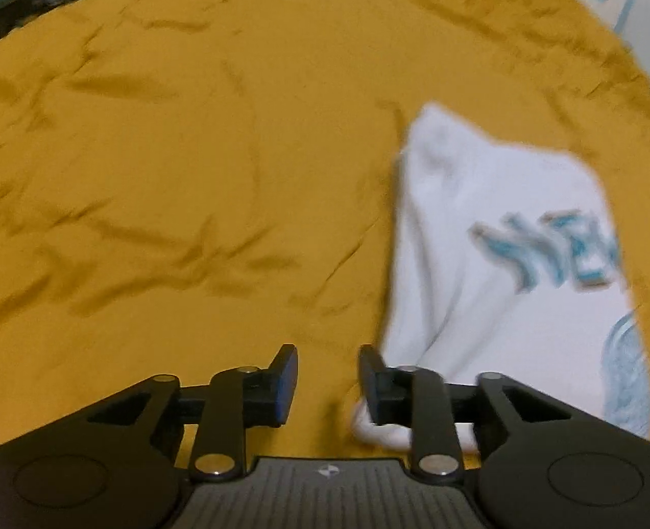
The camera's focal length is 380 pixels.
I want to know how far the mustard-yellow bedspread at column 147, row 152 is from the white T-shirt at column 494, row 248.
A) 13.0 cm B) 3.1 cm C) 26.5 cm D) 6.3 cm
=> C
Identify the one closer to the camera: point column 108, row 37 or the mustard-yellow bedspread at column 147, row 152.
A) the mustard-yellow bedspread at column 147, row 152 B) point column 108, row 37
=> A
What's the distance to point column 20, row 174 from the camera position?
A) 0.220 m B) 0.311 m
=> A
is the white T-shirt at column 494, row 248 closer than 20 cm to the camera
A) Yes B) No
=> B
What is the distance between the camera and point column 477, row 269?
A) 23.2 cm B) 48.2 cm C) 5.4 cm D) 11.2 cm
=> A
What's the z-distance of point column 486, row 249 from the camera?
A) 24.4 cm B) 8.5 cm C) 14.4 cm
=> A
